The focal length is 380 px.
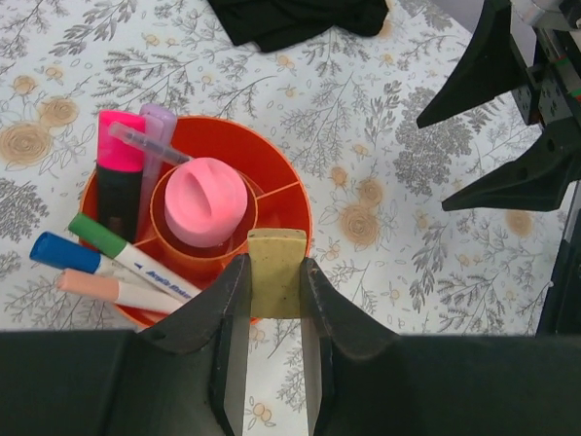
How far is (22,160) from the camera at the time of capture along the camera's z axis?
0.307 meters

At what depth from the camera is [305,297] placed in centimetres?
12.5

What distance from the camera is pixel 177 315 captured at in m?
0.087

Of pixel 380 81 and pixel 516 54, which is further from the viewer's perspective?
pixel 380 81

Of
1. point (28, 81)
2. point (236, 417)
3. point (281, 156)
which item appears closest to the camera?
point (236, 417)

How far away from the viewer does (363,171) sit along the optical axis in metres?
0.415

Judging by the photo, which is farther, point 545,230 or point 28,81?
point 545,230

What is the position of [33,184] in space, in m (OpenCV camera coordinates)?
(-0.211, -0.028, 0.304)

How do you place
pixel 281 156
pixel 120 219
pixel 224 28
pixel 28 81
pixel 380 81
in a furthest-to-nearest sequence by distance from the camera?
pixel 380 81
pixel 224 28
pixel 28 81
pixel 281 156
pixel 120 219

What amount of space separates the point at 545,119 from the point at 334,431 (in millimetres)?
268

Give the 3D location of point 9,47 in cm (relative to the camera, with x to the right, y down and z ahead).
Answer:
(-25.3, -15.3, 33.1)

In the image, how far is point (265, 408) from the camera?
0.310 metres

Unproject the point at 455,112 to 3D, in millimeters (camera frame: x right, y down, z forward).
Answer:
(147, -94, 343)

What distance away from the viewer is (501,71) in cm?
30.3

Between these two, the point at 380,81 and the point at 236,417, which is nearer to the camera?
the point at 236,417

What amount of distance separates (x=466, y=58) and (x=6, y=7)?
1.338 feet

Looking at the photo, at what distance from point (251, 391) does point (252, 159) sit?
0.618 ft

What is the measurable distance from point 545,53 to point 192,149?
24.4 centimetres

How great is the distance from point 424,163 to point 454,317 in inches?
6.84

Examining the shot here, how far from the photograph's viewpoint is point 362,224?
0.394 metres

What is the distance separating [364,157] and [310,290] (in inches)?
13.13

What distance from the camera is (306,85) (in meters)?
0.426

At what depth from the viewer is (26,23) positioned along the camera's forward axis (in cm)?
34.3
